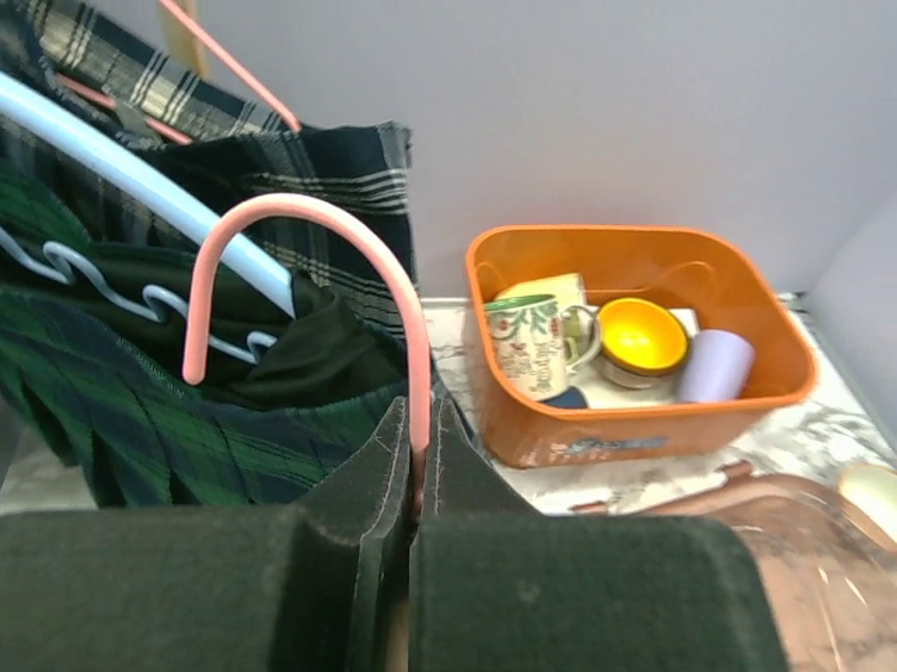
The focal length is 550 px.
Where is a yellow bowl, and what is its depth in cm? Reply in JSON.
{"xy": [642, 336], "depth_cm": 72.2}
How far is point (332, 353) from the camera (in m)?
0.18
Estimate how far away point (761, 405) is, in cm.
56.7
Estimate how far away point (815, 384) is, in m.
0.59
